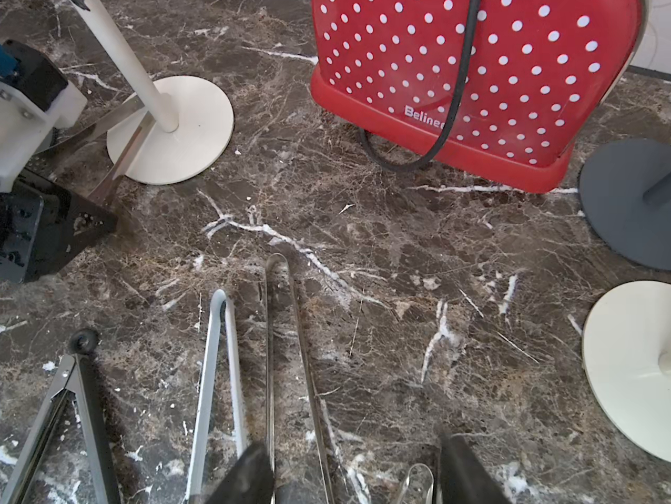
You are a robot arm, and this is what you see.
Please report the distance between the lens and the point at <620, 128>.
14.7 inches
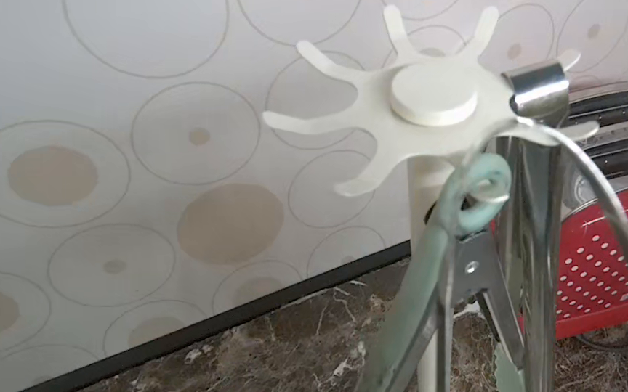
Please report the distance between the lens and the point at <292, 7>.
16.3 inches
